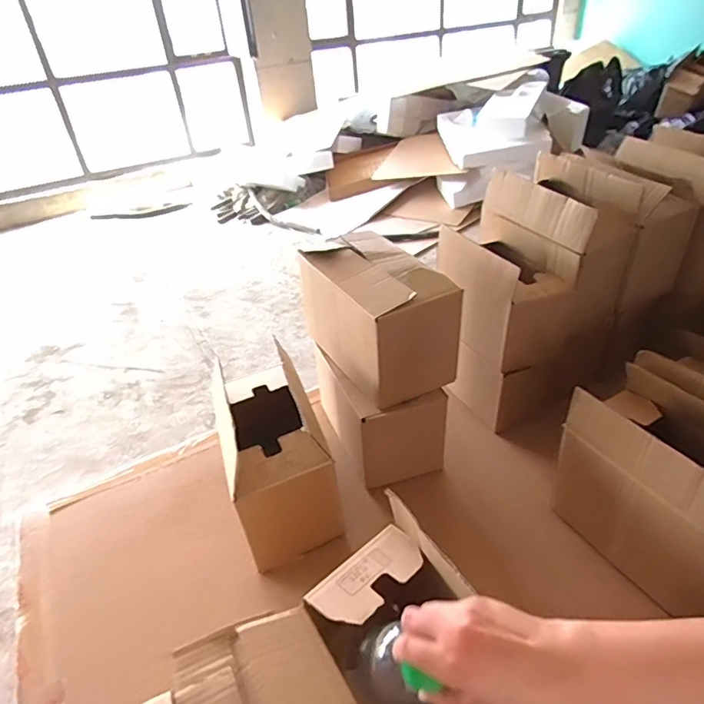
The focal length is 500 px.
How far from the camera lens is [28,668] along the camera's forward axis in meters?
0.607

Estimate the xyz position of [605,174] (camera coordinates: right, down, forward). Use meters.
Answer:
(0.402, -0.281, 0.799)

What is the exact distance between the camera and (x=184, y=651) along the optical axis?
0.483 m

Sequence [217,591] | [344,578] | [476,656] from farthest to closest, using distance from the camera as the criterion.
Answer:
[217,591] → [344,578] → [476,656]

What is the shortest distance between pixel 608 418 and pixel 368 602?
34.2 cm

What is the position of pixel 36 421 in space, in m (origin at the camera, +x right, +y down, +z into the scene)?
(-1.429, 0.315, 2.279)

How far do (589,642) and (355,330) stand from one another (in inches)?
17.32

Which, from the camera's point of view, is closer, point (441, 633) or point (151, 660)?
point (441, 633)

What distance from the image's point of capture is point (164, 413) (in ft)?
7.393

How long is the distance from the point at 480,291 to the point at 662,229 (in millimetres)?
311

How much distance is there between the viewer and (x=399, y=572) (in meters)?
0.502

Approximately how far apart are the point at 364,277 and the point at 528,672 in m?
0.488

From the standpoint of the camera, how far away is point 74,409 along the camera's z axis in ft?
7.695

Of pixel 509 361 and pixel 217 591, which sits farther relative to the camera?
pixel 509 361

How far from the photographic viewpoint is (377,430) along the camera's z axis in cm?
71.6

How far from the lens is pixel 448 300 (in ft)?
2.117

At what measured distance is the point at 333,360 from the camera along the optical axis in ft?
2.630

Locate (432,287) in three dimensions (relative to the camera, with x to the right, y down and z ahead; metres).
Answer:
(0.103, -0.083, 0.648)

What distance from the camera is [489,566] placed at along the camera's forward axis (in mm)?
659

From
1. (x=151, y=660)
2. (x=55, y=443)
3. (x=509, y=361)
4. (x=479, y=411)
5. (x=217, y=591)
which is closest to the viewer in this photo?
(x=151, y=660)

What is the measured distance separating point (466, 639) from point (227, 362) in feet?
7.693

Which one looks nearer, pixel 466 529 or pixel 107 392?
pixel 466 529

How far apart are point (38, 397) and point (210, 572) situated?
2.168 m
